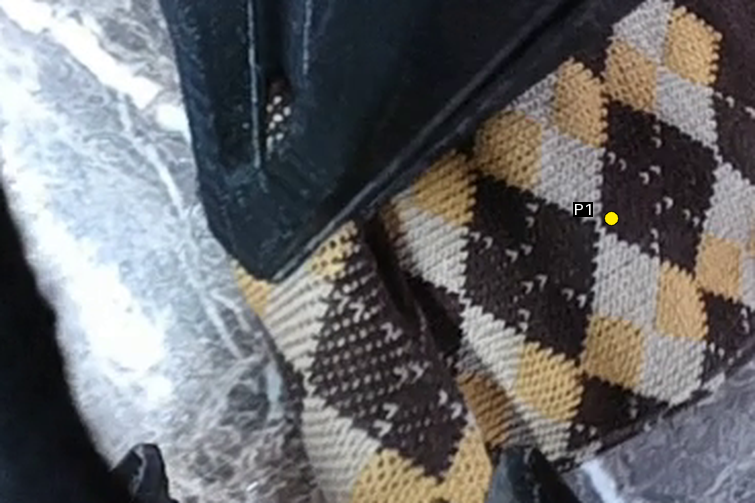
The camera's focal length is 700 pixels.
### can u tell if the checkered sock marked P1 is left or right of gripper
Right

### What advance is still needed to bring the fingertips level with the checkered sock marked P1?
Around 4.5 centimetres

